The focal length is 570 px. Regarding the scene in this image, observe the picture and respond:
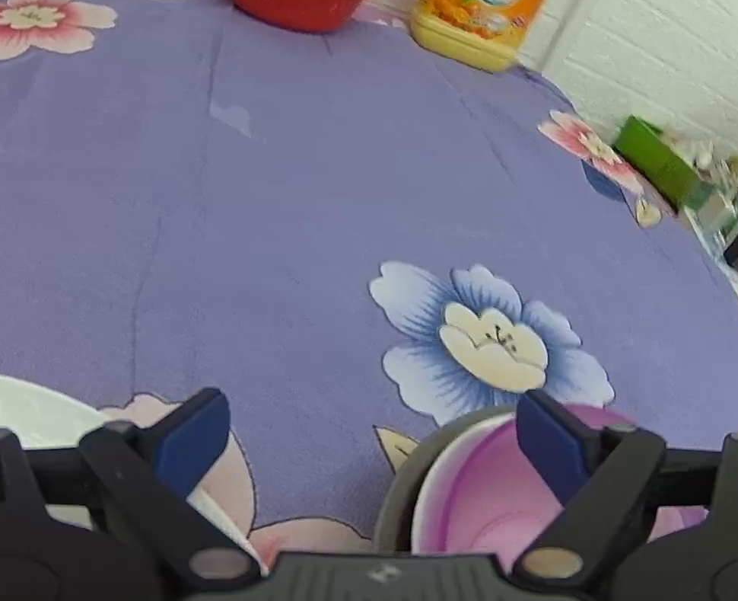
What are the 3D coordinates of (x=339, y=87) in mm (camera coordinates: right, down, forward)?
(-26, -179, 457)

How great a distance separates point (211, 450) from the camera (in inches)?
4.94

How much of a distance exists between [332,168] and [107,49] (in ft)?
0.673

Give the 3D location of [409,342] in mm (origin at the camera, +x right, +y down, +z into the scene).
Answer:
(19, 20, 269)

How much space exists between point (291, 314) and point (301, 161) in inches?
5.26

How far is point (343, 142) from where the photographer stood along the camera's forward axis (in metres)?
0.389

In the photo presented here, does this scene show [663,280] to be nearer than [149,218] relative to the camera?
No

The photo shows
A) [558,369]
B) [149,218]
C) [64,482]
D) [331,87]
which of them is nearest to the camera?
[64,482]

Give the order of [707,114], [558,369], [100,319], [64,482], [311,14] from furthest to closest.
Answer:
1. [707,114]
2. [311,14]
3. [558,369]
4. [100,319]
5. [64,482]

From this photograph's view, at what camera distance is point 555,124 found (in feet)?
1.987

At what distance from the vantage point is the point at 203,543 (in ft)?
0.216

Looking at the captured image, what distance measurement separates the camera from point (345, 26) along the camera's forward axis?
59.8cm

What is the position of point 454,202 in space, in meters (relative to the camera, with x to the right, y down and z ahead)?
(0.058, -0.066, 0.382)

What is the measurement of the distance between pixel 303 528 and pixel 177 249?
141mm

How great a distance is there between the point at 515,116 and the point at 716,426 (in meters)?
0.390

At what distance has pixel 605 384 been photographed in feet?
0.983

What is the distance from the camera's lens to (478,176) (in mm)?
427

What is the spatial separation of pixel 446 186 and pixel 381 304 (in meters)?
0.149

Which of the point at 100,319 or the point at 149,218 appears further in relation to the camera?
the point at 149,218

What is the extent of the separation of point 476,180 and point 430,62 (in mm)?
251

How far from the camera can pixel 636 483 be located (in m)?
0.079

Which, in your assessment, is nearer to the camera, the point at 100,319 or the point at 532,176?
the point at 100,319

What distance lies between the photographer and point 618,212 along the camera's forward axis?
18.98 inches
